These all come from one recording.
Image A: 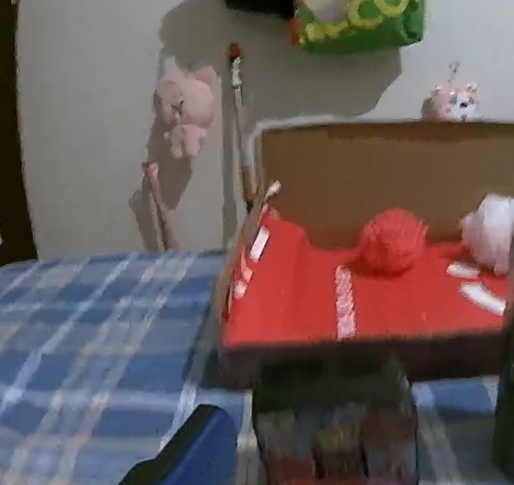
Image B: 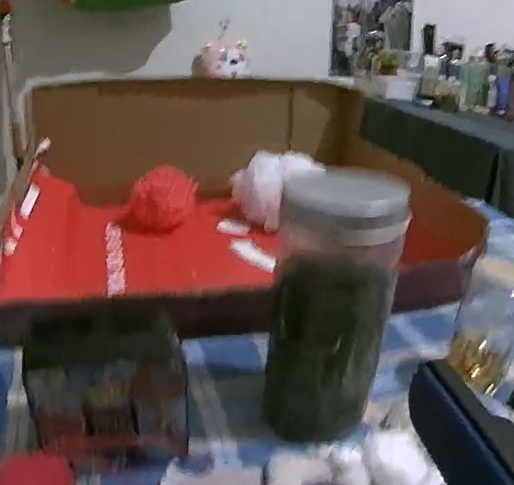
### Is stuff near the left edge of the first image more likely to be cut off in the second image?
Yes.

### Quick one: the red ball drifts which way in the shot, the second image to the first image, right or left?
Right.

